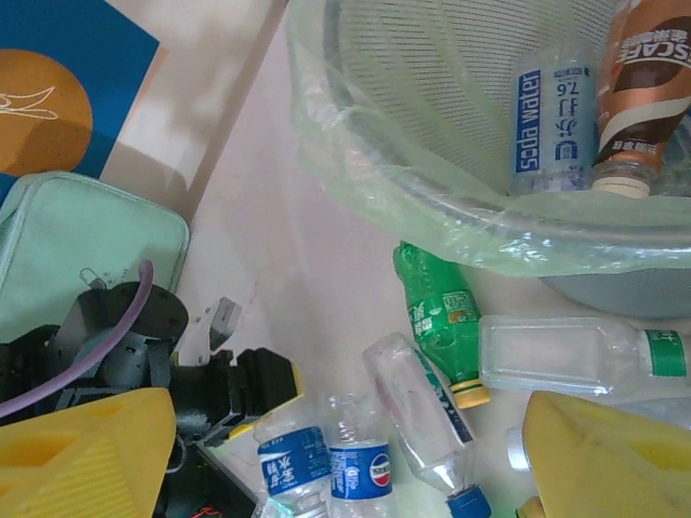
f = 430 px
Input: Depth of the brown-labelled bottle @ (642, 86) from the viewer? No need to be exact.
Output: 26 centimeters
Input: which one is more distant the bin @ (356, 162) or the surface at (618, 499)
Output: The bin @ (356, 162)
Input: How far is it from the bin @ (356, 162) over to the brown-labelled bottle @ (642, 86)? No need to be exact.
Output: 21 centimeters
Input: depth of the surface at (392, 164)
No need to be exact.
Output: 15 centimeters
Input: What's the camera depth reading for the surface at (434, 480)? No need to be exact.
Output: 35 centimeters
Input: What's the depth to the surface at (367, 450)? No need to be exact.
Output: 38 centimeters
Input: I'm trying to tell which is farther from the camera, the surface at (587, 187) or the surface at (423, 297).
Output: The surface at (423, 297)
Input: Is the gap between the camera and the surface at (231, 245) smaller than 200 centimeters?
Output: Yes
